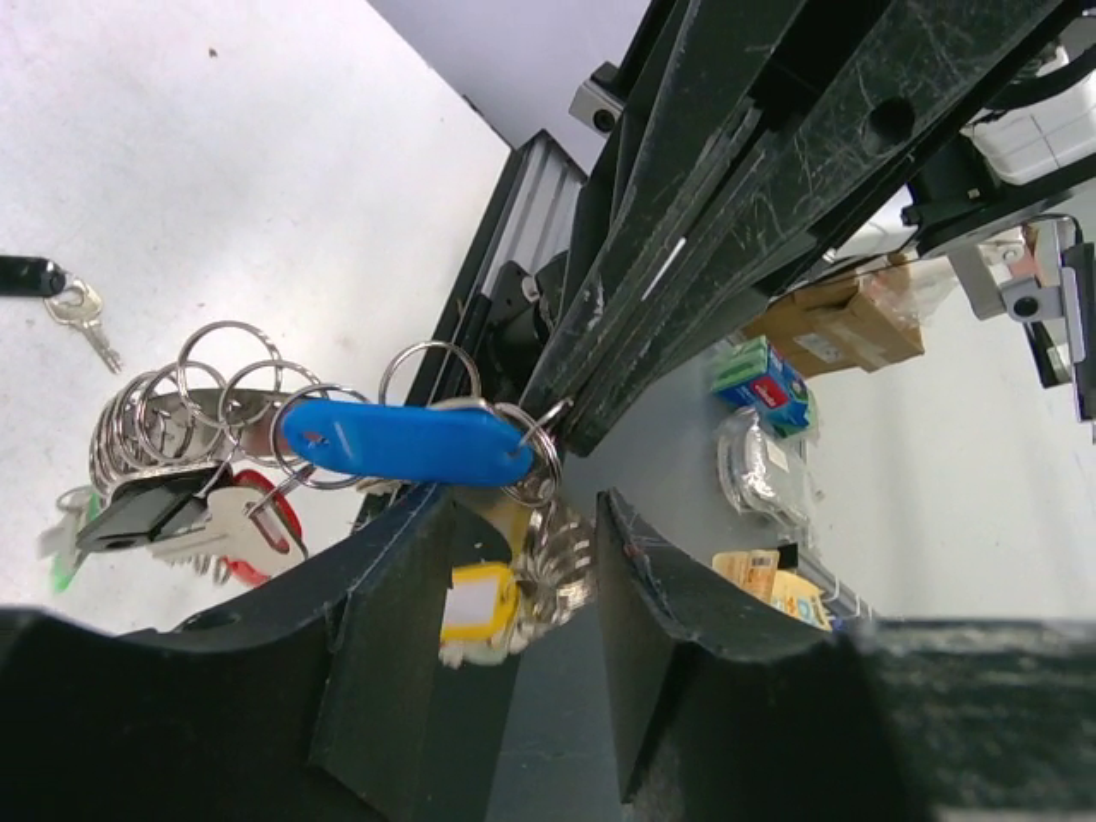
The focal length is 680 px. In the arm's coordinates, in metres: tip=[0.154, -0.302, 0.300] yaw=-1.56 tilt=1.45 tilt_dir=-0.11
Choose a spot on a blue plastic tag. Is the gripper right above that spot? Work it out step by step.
Blue plastic tag: at (408, 444)
Spot straight below the gripper: (521, 496)
Error right in the picture ≈ -0.029 m
Error up in the picture ≈ 0.002 m
Picture right, in the arm's axes = (cos(yaw), sin(yaw)) = (cos(-1.56), sin(-1.56)) = (0.011, -1.000)
Picture up, in the arm's axes = (-sin(yaw), cos(yaw)) = (1.000, 0.011)
Move = error right × picture right + error up × picture up = -0.029 × (0.011, -1.000) + 0.002 × (1.000, 0.011) = (0.002, 0.029) m
Target = tip + move = (0.154, -0.302) + (0.002, 0.029) = (0.156, -0.273) m
Length of the move = √(0.002² + 0.029²) = 0.029 m
Lined up (within 0.02 m)? 0.029 ≥ 0.02, so no
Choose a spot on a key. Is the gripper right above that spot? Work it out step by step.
Key: at (77, 307)
Spot straight below the gripper: (521, 496)
Error right in the picture ≈ -0.078 m
Error up in the picture ≈ 0.167 m
Picture right, in the arm's axes = (cos(yaw), sin(yaw)) = (cos(-1.56), sin(-1.56)) = (0.011, -1.000)
Picture up, in the arm's axes = (-sin(yaw), cos(yaw)) = (1.000, 0.011)
Move = error right × picture right + error up × picture up = -0.078 × (0.011, -1.000) + 0.167 × (1.000, 0.011) = (0.166, 0.080) m
Target = tip + move = (0.154, -0.302) + (0.166, 0.080) = (0.320, -0.222) m
Length of the move = √(0.166² + 0.080²) = 0.184 m
Lined up (within 0.02 m)? 0.184 ≥ 0.02, so no
